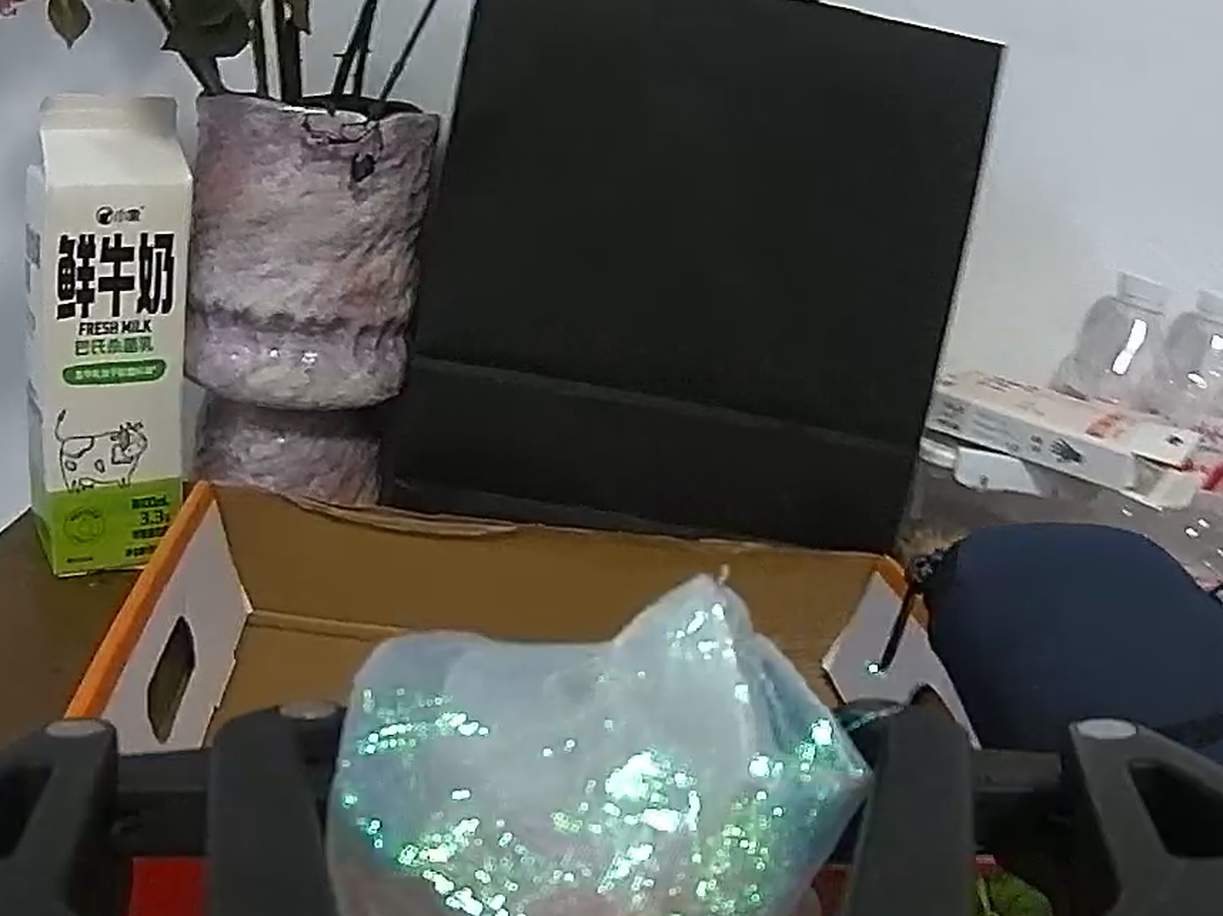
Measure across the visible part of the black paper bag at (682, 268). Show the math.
Real size ≈ 25.1 cm
Edge pixels: (427, 220), (947, 318)
Apparent size = √((947 - 427)² + (318 - 220)²) = 529 px
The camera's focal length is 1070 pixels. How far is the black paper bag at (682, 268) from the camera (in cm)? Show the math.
Depth = focal length · real size / apparent size = 1070 · 25.1 / 529 = 50.8 cm
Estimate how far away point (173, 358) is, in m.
0.49
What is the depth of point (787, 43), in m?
0.47
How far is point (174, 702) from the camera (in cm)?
36.3
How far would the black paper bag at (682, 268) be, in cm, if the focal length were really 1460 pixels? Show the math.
Depth = focal length · real size / apparent size = 1460 · 25.1 / 529 = 69.3 cm
